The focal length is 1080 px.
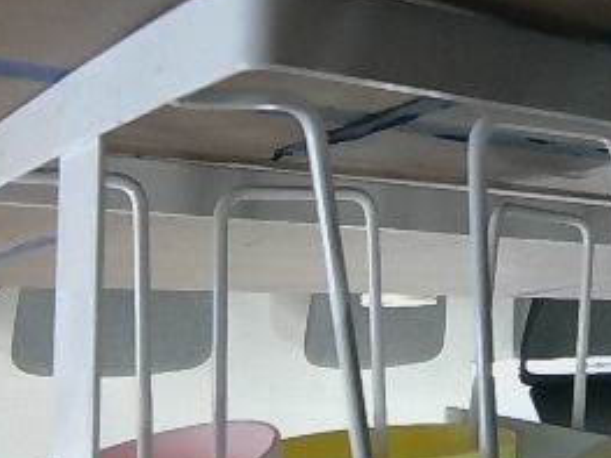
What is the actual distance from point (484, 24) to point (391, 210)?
14.9cm

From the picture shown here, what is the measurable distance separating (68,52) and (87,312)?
0.04m

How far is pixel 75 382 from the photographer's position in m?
0.20

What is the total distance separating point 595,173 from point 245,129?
4.66 inches

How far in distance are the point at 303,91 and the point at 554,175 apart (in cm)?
12.6

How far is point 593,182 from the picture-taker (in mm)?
327

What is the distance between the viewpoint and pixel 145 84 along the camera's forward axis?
175mm

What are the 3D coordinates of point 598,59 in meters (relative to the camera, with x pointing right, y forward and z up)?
(0.051, 0.186, 0.030)

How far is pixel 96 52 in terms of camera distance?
193mm

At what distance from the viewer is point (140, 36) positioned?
0.18 meters

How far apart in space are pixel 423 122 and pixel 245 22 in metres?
0.10

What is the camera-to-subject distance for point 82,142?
0.20 meters

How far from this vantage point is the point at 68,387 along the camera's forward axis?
7.82 inches

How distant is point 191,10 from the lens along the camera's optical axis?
163 mm

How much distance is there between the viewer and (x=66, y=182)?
207 mm

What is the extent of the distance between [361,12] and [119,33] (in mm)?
45

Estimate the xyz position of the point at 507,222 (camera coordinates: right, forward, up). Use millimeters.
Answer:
(63, 334, 2)

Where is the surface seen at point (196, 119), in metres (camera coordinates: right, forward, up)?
(-0.024, 0.242, 0.024)
